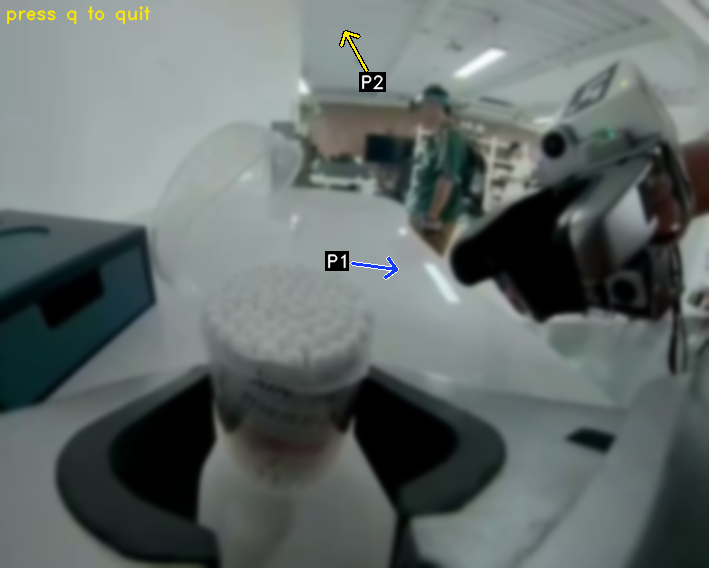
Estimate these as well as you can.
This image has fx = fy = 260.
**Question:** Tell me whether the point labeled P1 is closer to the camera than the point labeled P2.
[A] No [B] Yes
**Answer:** B

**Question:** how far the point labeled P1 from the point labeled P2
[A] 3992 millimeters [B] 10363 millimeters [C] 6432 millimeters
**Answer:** A

